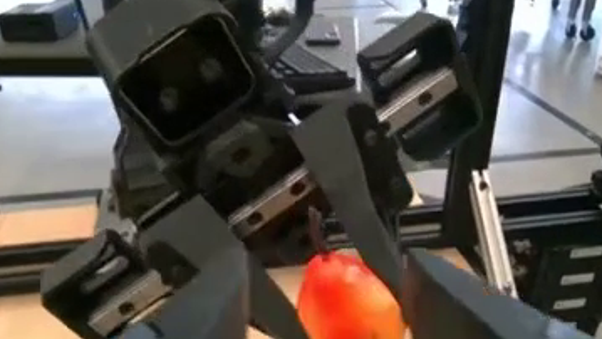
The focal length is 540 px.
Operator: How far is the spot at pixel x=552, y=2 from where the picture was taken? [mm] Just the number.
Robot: 4715
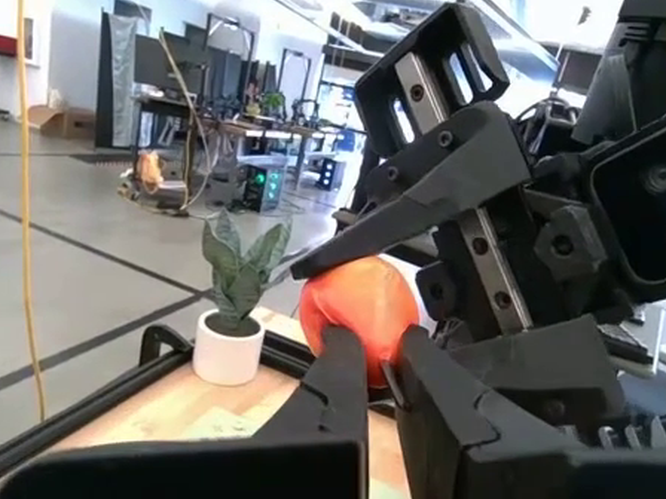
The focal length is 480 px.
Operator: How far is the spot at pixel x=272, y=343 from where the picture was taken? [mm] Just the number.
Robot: 780
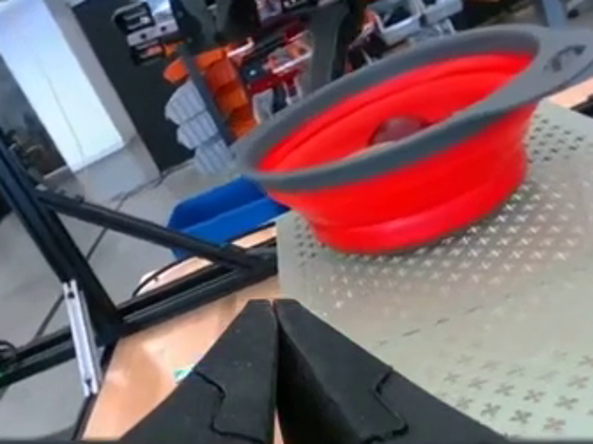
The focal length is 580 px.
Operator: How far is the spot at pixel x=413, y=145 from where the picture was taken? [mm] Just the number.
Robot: 286
